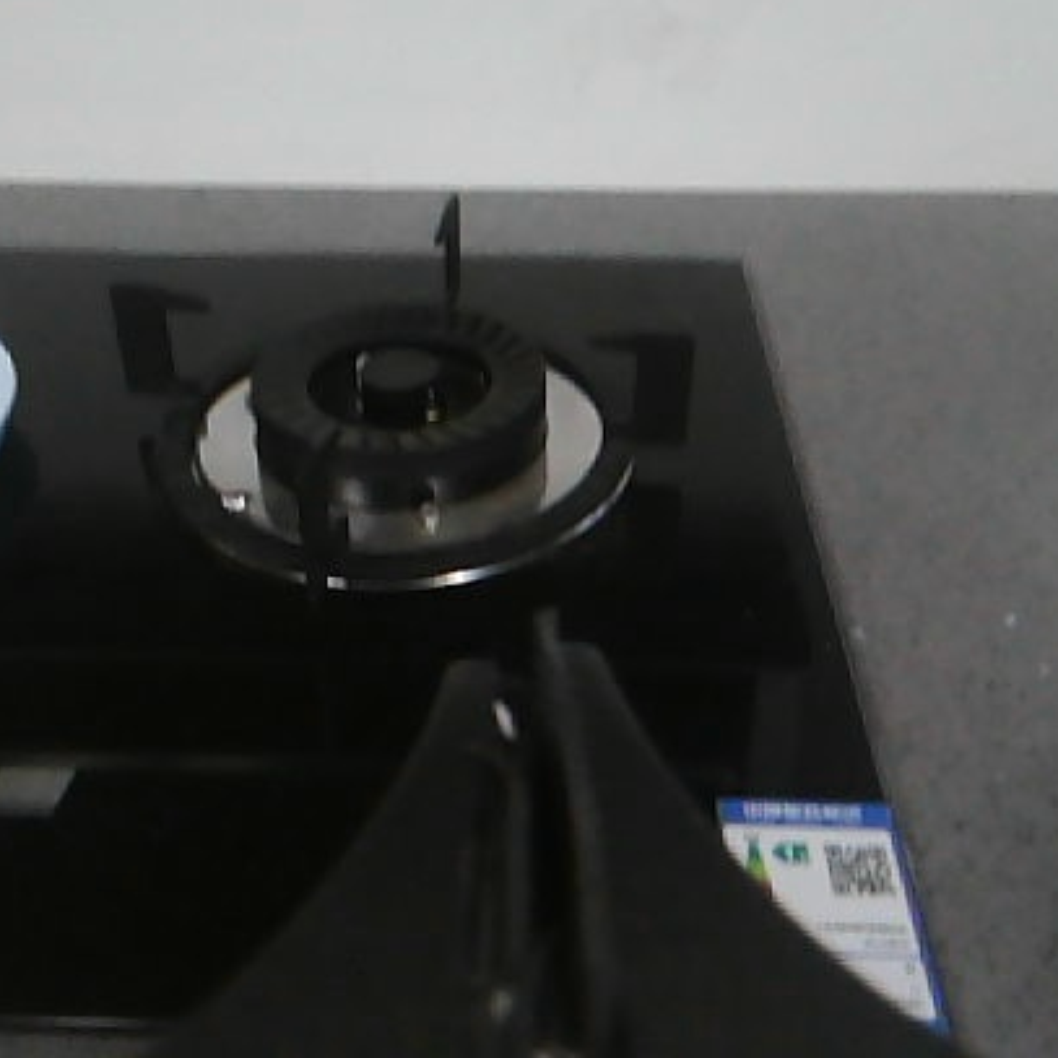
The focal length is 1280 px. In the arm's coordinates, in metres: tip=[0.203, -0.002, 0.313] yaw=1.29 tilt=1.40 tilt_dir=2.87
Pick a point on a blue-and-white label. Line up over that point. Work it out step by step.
Blue-and-white label: at (825, 864)
Going straight down, the gripper lands: below the image
Gap right in the image ≈ 0.071 m
Gap up in the image ≈ 0.141 m
Image right, in the arm's axes = (cos(yaw), sin(yaw)) = (cos(1.29), sin(1.29)) = (0.277, 0.961)
Image up, in the arm's axes = (-sin(yaw), cos(yaw)) = (-0.961, 0.277)
Move = gap right × image right + gap up × image up = 0.071 × (0.277, 0.961) + 0.141 × (-0.961, 0.277) = (-0.116, 0.107) m
Goal = tip + move = (0.203, -0.002) + (-0.116, 0.107) = (0.087, 0.105) m
Length of the move = √((-0.116)² + 0.107²) = 0.158 m
Lined up before moving (within 0.02 m)? 0.158 ≥ 0.02, so no
